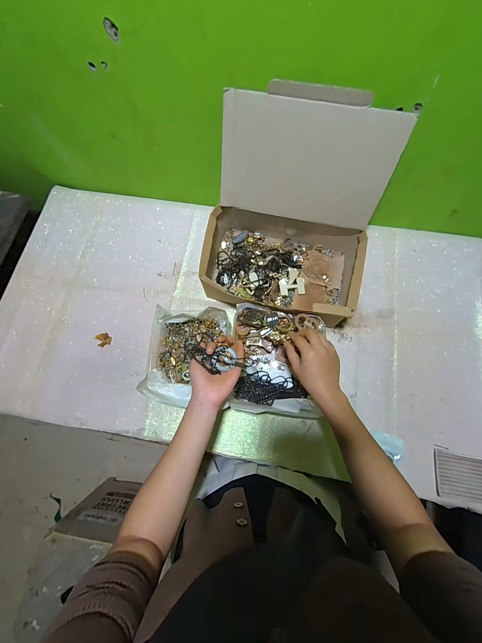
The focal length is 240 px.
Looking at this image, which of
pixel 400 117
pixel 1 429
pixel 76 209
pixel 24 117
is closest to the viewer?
pixel 400 117

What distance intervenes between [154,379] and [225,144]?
47.4 cm

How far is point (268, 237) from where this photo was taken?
638 millimetres

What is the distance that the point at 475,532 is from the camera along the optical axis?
57.3 cm

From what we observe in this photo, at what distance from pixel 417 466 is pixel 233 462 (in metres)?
0.37

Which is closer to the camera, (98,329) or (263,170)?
(263,170)

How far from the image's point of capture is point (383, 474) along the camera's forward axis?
1.087ft

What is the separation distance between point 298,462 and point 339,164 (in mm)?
577

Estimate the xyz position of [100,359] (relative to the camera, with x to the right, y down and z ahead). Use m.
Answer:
(-0.329, 0.089, 0.571)

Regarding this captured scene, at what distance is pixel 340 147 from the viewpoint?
1.380 ft

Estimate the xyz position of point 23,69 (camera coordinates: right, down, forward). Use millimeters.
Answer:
(-384, -445, 431)

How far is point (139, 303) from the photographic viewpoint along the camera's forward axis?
0.60m

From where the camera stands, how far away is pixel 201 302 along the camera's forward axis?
0.60 meters

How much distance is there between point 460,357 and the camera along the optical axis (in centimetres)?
53.0

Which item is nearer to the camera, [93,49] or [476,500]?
[93,49]

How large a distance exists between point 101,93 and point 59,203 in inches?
13.36

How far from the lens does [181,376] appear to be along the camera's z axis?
51.3 centimetres

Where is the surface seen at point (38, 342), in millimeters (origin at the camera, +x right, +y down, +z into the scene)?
(-482, 50, 580)

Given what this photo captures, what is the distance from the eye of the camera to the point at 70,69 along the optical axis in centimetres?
41.3

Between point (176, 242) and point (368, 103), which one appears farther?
point (176, 242)

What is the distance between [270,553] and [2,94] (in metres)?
0.88

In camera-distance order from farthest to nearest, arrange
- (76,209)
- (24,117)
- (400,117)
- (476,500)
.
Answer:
(76,209) → (24,117) → (476,500) → (400,117)

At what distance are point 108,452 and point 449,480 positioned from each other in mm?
1234
